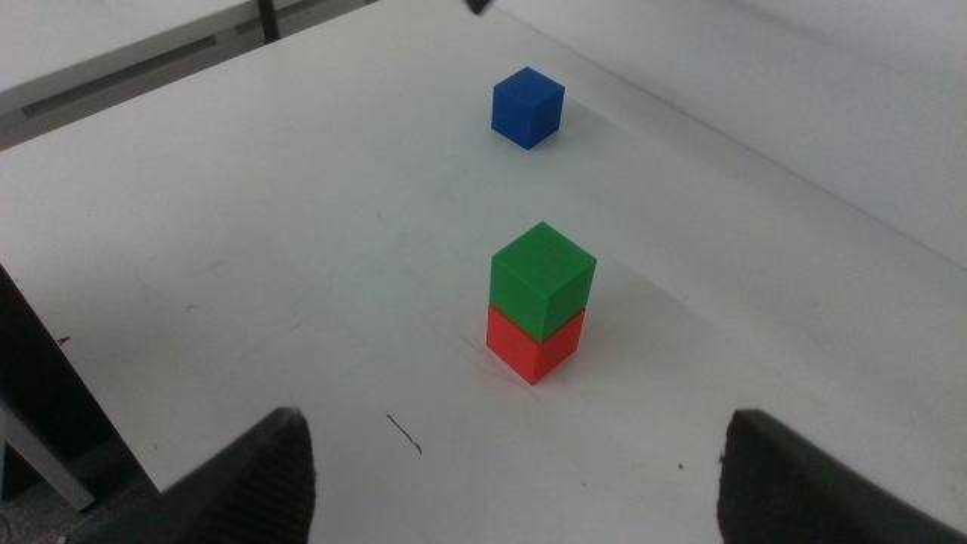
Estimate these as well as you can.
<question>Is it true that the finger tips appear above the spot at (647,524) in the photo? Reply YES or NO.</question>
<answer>YES</answer>
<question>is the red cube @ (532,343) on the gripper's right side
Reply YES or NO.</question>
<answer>YES</answer>
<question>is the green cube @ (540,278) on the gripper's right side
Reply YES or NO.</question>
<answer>YES</answer>
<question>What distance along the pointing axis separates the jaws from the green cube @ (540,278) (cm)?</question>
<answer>31.3 cm</answer>
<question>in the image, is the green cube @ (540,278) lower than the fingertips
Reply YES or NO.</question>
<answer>NO</answer>
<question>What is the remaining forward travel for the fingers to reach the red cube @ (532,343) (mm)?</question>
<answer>327 mm</answer>
